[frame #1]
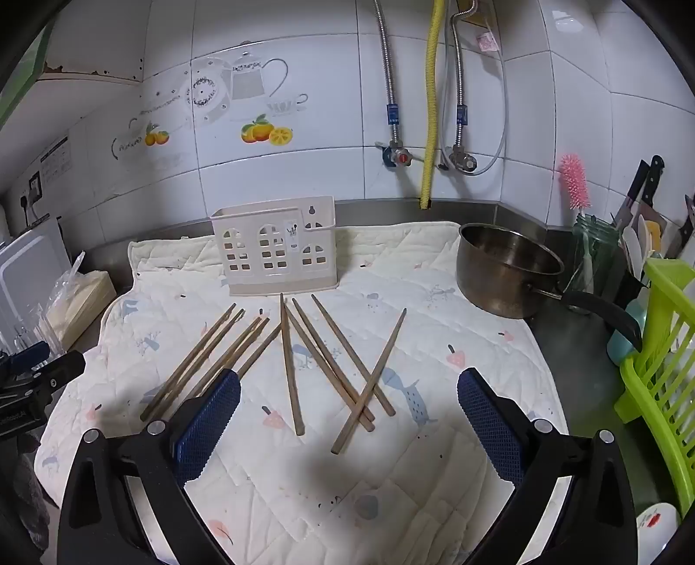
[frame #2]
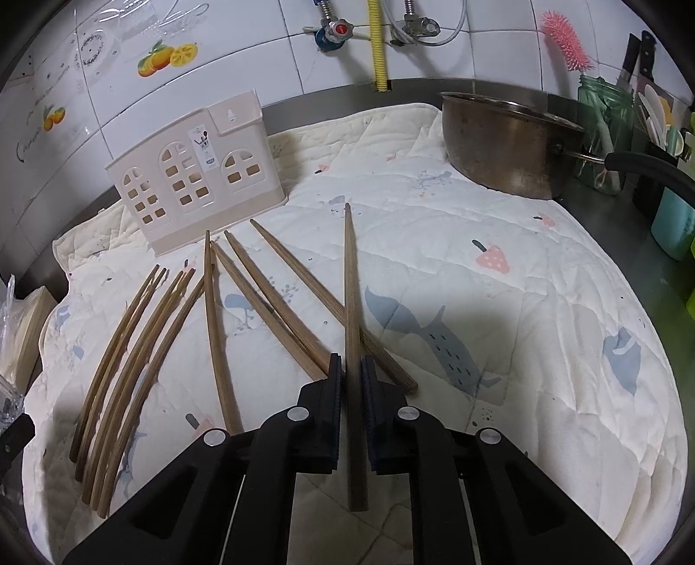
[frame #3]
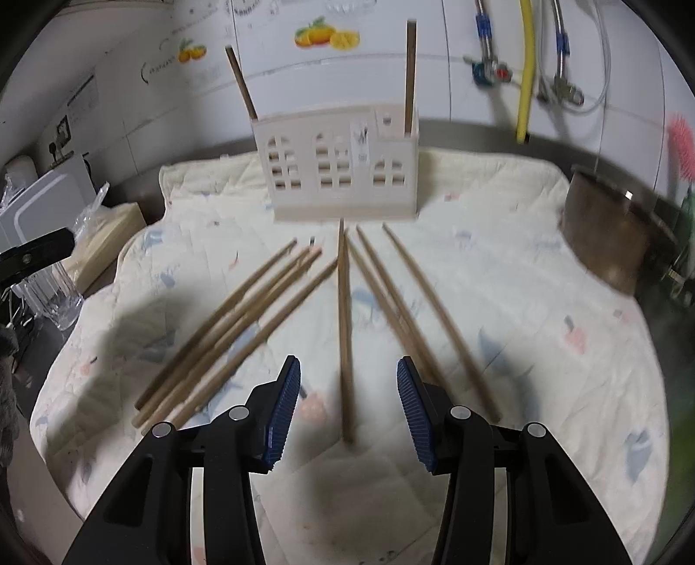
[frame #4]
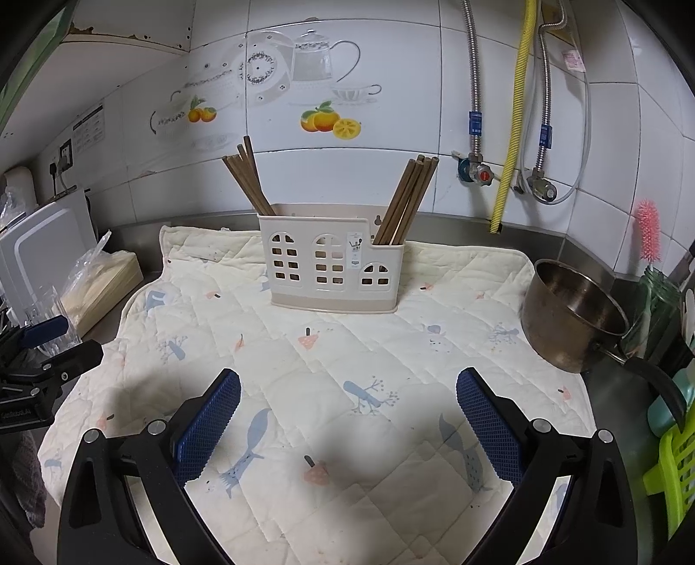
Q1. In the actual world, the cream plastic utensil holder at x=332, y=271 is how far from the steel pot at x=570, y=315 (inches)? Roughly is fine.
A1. 12 in

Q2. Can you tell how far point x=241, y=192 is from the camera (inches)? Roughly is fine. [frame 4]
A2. 18 in

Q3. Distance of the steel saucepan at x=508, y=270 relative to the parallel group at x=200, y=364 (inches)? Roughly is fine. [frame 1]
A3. 17 in

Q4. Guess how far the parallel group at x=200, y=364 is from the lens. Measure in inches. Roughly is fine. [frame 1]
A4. 12 in

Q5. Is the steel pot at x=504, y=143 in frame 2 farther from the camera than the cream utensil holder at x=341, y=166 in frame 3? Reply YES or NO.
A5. NO

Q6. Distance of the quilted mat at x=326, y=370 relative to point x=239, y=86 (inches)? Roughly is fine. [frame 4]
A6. 19 in

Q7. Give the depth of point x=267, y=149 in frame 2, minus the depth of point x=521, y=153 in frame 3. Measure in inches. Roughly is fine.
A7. -3 in

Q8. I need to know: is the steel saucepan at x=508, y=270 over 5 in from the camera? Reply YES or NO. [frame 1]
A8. YES

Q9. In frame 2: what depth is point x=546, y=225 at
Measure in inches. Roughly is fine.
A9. 7 in

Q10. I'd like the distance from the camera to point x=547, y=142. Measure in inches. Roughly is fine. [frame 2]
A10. 7 in

